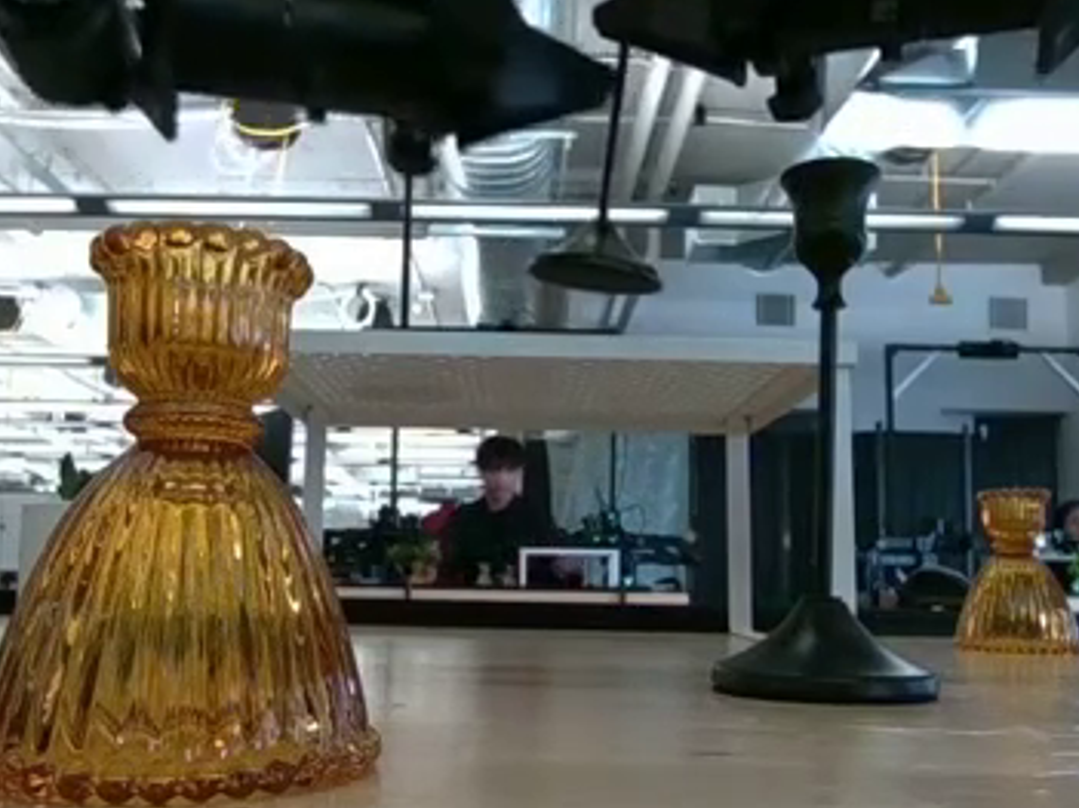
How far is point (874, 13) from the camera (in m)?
0.437
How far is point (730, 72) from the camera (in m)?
0.497
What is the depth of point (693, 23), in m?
0.474
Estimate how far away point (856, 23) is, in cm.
44.8
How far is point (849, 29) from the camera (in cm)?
45.1
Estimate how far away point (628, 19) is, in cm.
49.9
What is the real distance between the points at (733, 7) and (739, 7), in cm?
0.3
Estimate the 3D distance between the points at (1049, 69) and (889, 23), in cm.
7.1
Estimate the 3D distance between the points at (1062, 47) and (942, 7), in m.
0.052
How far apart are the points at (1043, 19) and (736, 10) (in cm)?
12.4
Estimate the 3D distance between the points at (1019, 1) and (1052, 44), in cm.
2.5
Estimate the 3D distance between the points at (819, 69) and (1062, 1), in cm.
14.1
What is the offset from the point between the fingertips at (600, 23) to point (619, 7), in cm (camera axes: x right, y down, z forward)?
0.8, -0.2, -1.2
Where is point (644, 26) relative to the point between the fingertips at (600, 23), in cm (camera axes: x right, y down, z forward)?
1.9, 1.1, -2.2
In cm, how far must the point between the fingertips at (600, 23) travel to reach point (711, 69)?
6.2
